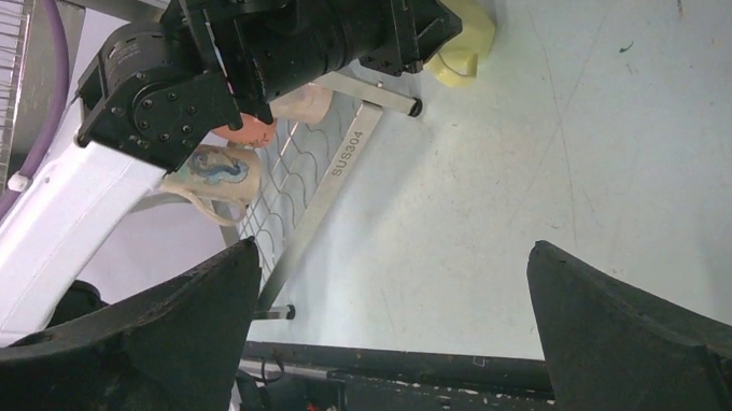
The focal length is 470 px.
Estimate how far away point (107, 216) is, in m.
0.300
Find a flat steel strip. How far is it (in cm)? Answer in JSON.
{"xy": [351, 149], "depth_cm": 54.6}
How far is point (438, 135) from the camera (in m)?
0.531
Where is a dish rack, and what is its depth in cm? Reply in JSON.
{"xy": [304, 158], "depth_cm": 65.2}
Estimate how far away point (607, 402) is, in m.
0.093
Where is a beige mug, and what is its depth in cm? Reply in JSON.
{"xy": [220, 172], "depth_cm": 70.3}
